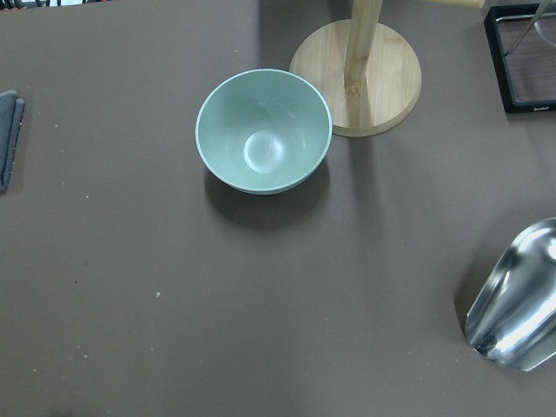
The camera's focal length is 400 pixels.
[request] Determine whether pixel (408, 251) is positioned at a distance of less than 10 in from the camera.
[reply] no
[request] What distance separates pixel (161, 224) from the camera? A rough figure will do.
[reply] 17 in
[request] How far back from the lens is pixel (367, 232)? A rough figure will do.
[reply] 16 in
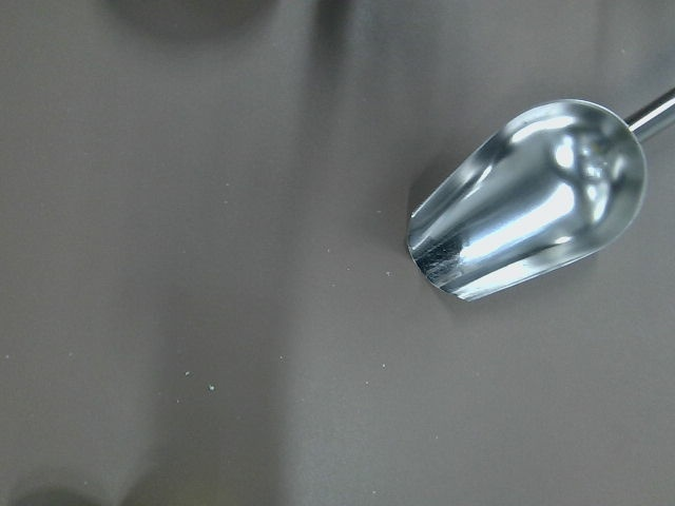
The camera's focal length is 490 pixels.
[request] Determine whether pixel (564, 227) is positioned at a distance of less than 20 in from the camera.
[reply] yes
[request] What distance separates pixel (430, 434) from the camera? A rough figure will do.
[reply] 13 in
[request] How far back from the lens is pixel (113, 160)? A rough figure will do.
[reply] 13 in
